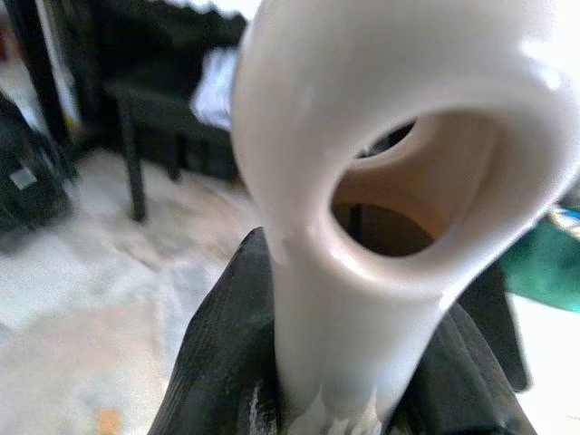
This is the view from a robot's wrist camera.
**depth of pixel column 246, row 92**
Estimated at 0.053 metres.

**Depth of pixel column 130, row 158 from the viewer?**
Approximately 0.970 metres.

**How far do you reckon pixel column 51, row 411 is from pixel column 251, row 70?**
Around 0.910 metres.

